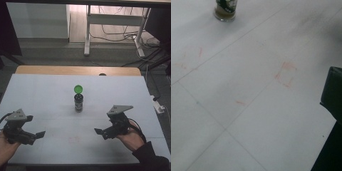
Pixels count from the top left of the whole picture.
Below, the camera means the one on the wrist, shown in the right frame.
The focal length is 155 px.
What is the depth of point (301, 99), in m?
0.23
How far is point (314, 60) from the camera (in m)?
0.28
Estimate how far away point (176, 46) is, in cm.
24.0
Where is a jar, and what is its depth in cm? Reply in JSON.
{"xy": [225, 10], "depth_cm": 26.7}
